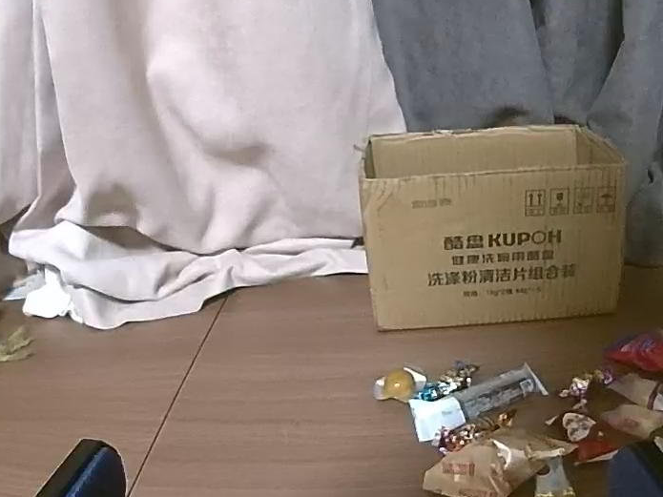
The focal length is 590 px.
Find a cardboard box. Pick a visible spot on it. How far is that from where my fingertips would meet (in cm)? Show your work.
Where the fingertips would meet: pixel (365, 429), depth ≈ 13.1 cm
Cardboard box: pixel (492, 225), depth ≈ 48.6 cm
Forward = object depth - fingertip depth = 48.6 - 13.1 = 35.5 cm
Right of the fingertips ≈ 10.6 cm
Down from the fingertips ≈ -7.8 cm
Total distance = sqrt(forward^2 + right^2 + down^2) = sqrt(35.5^2 + 10.6^2 + (-7.8)^2) = 37.9 cm
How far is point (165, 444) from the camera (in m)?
0.42
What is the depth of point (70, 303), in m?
0.62
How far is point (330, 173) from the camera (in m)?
0.60
